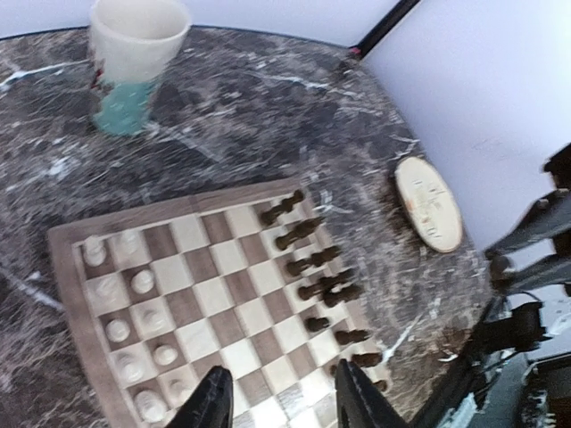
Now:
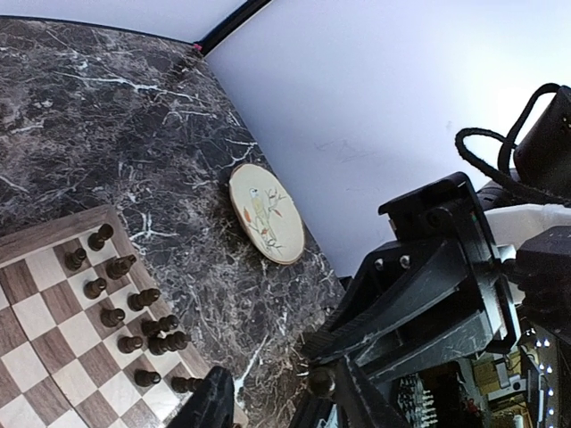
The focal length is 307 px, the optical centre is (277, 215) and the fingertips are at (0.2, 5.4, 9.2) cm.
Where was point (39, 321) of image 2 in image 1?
[231, 262]
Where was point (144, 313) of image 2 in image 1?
[323, 269]
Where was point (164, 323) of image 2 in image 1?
[341, 277]
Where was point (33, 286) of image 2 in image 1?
[230, 234]
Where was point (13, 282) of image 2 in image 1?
[212, 228]
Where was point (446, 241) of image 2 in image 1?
out of view
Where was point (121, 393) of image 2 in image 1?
[291, 334]
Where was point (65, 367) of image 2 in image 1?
[249, 303]
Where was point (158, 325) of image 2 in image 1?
[335, 280]
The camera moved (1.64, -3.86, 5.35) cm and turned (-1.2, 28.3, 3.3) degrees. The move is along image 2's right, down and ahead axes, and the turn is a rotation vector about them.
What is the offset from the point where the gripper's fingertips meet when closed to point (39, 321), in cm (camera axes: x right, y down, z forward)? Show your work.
In image 1: (231, 262)
Lens distortion: too large to triangulate
Estimated depth ≈ 18.0 cm
Right of the camera ≈ -18.7 cm
Down from the camera ≈ 8.3 cm
From the fingertips = (right, down, depth) - fingertips = (-18.7, 8.3, 18.0) - (0.2, 5.4, 9.2) = (-18.9, 2.9, 8.8) cm
Is that point where the fingertips would close? no
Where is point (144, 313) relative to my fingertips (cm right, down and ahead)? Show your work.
In image 1: (323, 269)
Lens distortion: too large to triangulate
Estimated depth ≈ 26.6 cm
Right of the camera ≈ -12.9 cm
Down from the camera ≈ 9.5 cm
From the fingertips = (right, down, depth) - fingertips = (-12.9, 9.5, 26.6) - (0.2, 5.4, 9.2) = (-13.1, 4.1, 17.4) cm
Is that point where the fingertips would close? no
